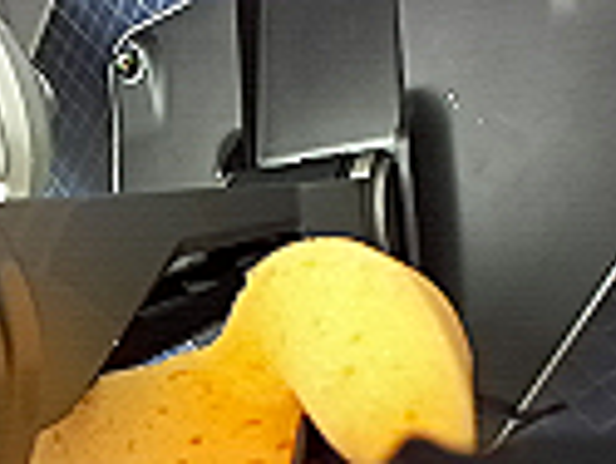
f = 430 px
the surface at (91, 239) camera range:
156mm
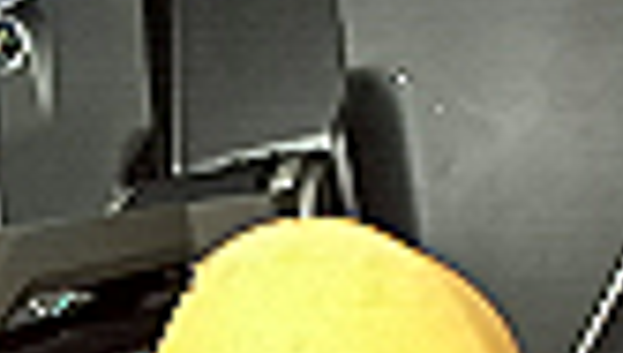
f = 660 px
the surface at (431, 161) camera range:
475mm
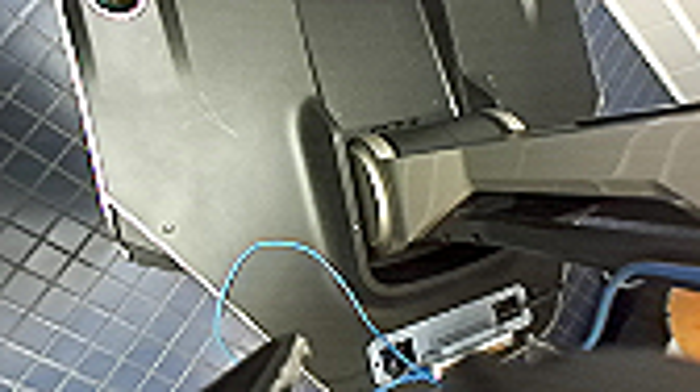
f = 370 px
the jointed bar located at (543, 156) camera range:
207mm
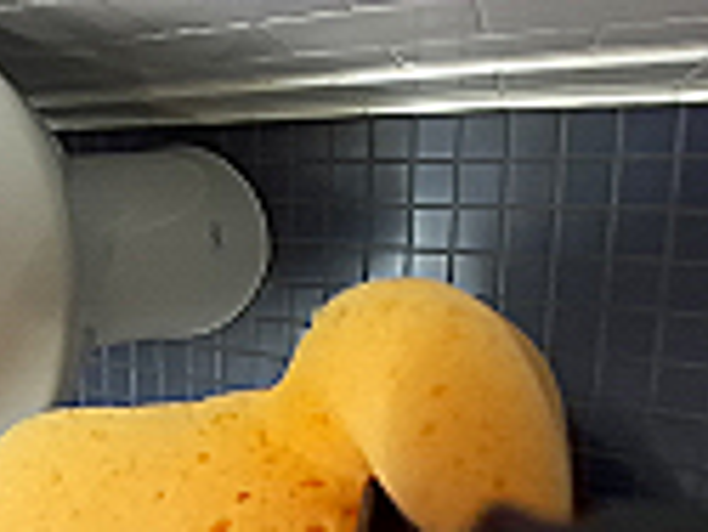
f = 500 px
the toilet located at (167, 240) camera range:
515mm
